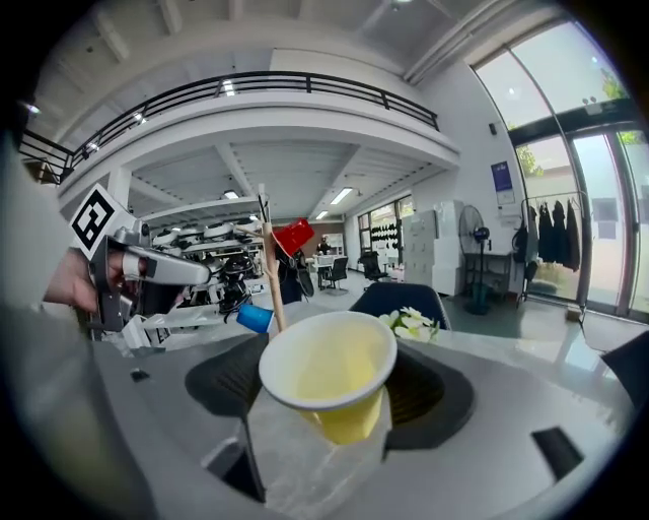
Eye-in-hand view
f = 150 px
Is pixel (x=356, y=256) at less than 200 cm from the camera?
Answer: no
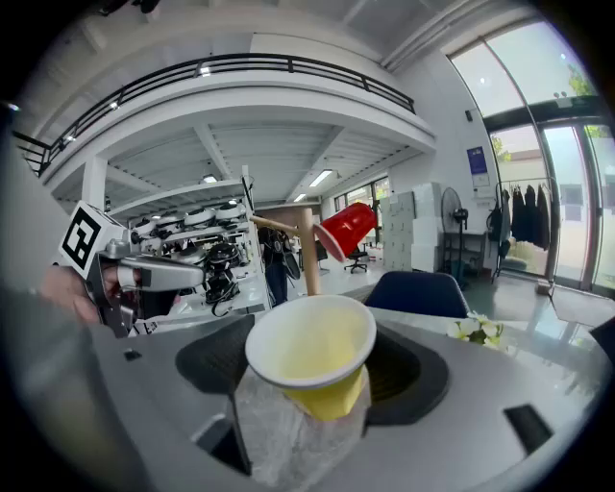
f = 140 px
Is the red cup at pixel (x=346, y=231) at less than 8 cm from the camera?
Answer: no
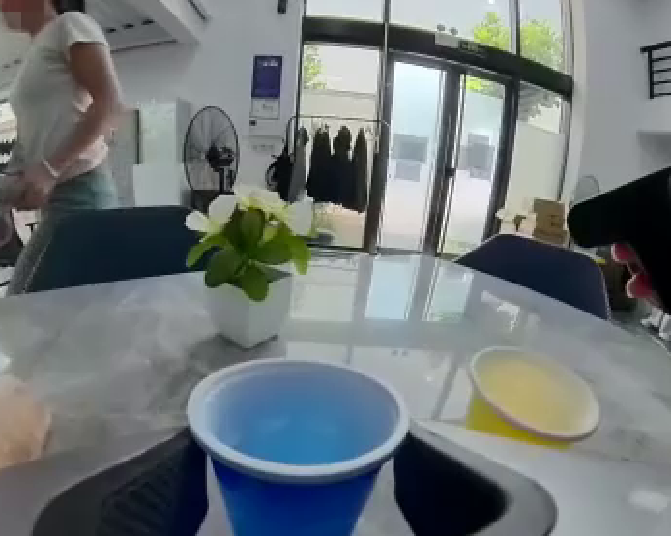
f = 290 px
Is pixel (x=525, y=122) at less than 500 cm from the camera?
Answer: yes
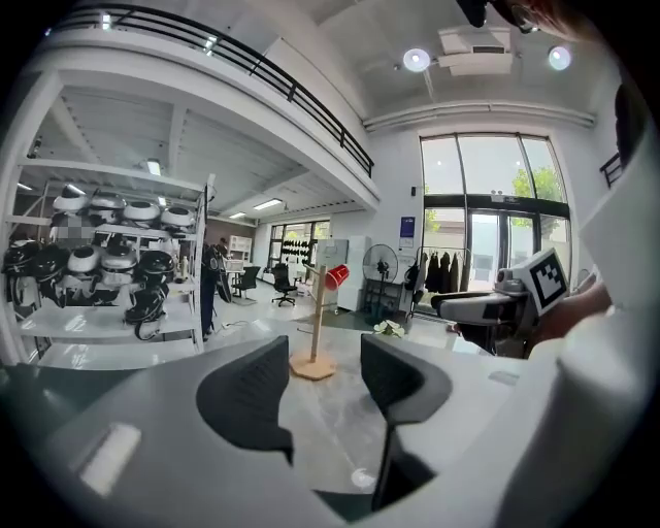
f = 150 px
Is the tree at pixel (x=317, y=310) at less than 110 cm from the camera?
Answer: yes
